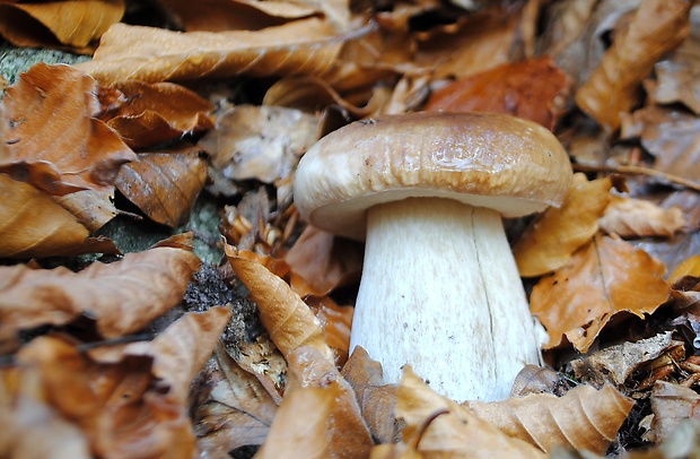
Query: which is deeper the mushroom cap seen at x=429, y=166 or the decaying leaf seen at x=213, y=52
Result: the decaying leaf
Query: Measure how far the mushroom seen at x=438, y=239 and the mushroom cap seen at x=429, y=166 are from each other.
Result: approx. 0.036 meters
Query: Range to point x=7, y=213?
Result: approx. 0.202 meters
